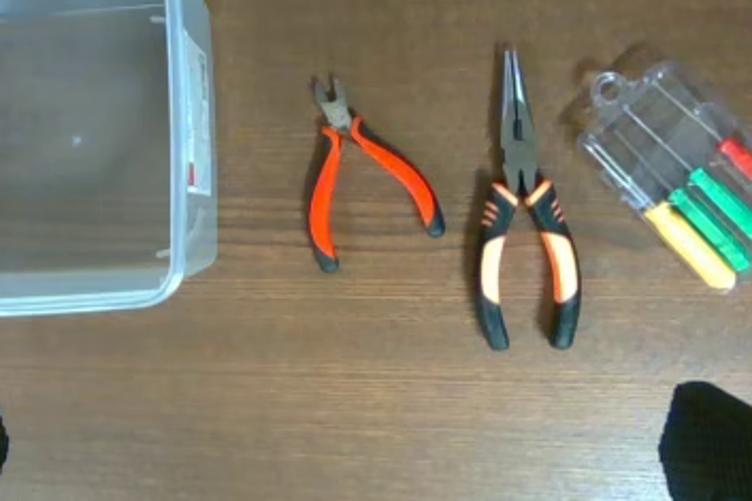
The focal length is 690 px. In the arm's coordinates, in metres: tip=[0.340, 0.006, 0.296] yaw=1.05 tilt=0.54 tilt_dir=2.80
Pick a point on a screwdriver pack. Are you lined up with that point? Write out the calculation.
Screwdriver pack: at (695, 175)
Spot straight below the gripper: (391, 274)
Error right in the picture ≈ 0.167 m
Error up in the picture ≈ 0.055 m
Picture right, in the arm's axes = (cos(yaw), sin(yaw)) = (cos(1.05), sin(1.05)) = (0.498, 0.867)
Picture up, in the arm's axes = (-sin(yaw), cos(yaw)) = (-0.867, 0.498)
Move = error right × picture right + error up × picture up = 0.167 × (0.498, 0.867) + 0.055 × (-0.867, 0.498) = (0.035, 0.172) m
New position = tip + move = (0.340, 0.006) + (0.035, 0.172) = (0.375, 0.178) m
Distance to move = √(0.035² + 0.172²) = 0.176 m
Lined up (within 0.02 m)? 0.176 ≥ 0.02, so no
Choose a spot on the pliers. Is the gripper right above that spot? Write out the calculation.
Pliers: at (341, 118)
Spot straight below the gripper: (391, 274)
Error right in the picture ≈ -0.028 m
Error up in the picture ≈ 0.090 m
Picture right, in the arm's axes = (cos(yaw), sin(yaw)) = (cos(1.05), sin(1.05)) = (0.498, 0.867)
Picture up, in the arm's axes = (-sin(yaw), cos(yaw)) = (-0.867, 0.498)
Move = error right × picture right + error up × picture up = -0.028 × (0.498, 0.867) + 0.090 × (-0.867, 0.498) = (-0.092, 0.021) m
New position = tip + move = (0.340, 0.006) + (-0.092, 0.021) = (0.248, 0.027) m
Distance to move = √((-0.092)² + 0.021²) = 0.094 m
Lined up (within 0.02 m)? 0.094 ≥ 0.02, so no
